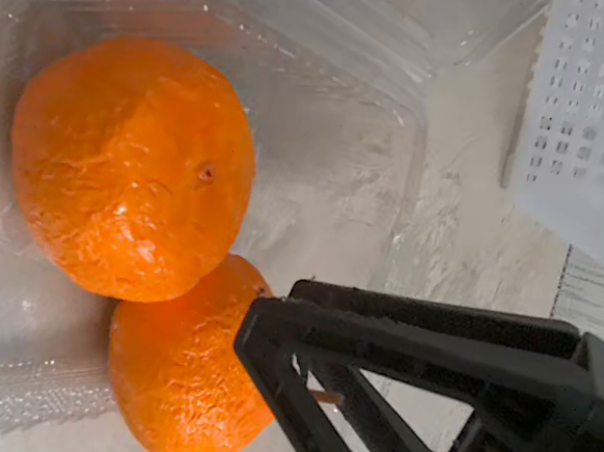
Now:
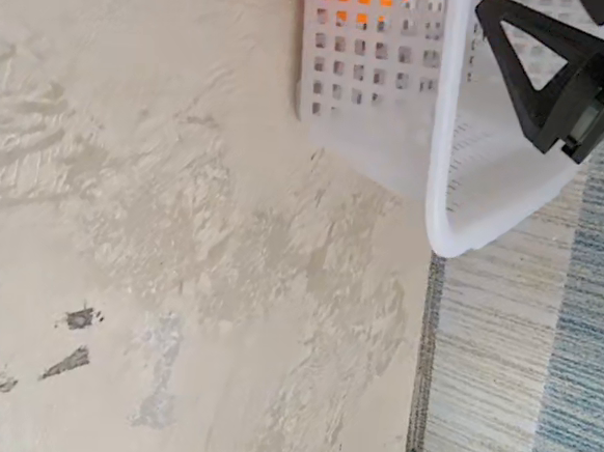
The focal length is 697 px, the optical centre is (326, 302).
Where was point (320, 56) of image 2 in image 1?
[543, 136]
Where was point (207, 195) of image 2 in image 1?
[441, 242]
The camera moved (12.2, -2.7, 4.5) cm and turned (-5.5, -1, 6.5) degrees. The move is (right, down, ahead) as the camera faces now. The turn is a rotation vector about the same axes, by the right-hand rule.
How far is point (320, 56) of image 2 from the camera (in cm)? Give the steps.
Same point in image 1: (543, 136)
Lens distortion: small, but non-square pixels can throw off triangulation
Depth by eye ≈ 35.0 cm
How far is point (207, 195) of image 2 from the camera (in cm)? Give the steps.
Same point in image 1: (441, 242)
Lens distortion: small, but non-square pixels can throw off triangulation
Depth by eye ≈ 33.7 cm
